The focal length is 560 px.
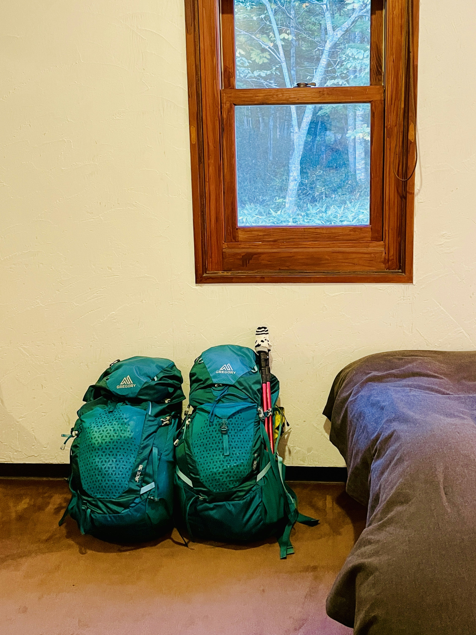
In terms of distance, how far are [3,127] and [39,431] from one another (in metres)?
1.24

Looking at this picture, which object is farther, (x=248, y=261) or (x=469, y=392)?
(x=248, y=261)

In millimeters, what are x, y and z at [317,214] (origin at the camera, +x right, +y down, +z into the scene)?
(314, -405, 2184)

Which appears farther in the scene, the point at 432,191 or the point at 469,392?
the point at 432,191

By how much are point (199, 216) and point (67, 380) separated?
88 cm

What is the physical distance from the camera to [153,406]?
6.61ft

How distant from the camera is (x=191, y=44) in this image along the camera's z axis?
202cm

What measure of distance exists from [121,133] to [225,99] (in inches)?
16.4

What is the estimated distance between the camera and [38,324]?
7.50ft

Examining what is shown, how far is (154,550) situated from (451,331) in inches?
53.5

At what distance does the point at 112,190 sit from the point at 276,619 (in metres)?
1.59

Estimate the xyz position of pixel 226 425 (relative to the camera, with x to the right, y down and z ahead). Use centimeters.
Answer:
(-4, 37, 189)

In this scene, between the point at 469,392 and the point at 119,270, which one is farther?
the point at 119,270

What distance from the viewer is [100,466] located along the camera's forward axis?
6.18ft

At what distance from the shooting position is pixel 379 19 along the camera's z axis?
203 centimetres

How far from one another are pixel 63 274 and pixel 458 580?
178cm

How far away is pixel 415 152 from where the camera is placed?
2.03 m

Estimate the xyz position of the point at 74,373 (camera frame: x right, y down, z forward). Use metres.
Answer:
(-0.68, 0.23, 2.31)

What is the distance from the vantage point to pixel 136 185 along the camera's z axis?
215cm

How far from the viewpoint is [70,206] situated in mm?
2186

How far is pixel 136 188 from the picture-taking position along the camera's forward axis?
215 cm
